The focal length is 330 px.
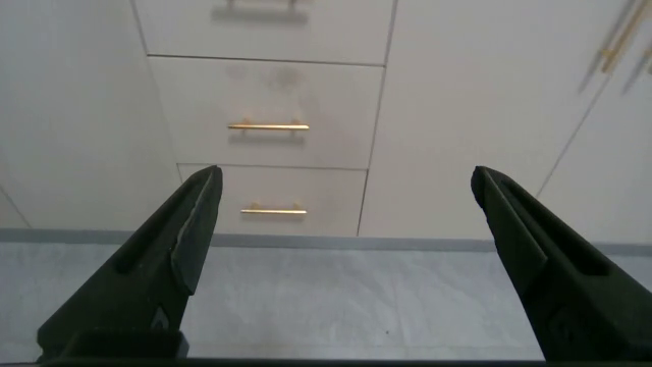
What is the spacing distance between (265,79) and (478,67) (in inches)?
13.79

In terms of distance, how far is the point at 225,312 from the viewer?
0.749 meters

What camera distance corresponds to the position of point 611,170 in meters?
0.693

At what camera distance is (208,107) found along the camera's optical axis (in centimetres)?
58.3

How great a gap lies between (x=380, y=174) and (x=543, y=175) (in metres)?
0.349

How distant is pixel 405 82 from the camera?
55.7 centimetres

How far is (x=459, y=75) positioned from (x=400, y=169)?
0.211 metres

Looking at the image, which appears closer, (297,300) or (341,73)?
(341,73)

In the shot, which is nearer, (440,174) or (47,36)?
(47,36)

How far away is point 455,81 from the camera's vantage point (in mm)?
556

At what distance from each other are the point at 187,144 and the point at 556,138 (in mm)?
708

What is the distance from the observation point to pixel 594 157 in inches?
26.35

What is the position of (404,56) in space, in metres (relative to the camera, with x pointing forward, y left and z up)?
(0.529, -0.129, 0.201)

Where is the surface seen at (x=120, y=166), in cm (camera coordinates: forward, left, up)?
(66.7, 41.0, 3.2)

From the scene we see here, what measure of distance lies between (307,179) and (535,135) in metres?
0.452

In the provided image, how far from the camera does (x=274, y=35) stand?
0.505 meters

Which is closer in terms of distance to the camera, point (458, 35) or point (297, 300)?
point (458, 35)

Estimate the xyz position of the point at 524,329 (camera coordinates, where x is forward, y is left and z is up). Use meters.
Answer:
(0.767, -0.466, -0.343)

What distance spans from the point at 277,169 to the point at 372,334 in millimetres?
422

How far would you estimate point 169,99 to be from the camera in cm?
57.3

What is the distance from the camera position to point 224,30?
0.499m
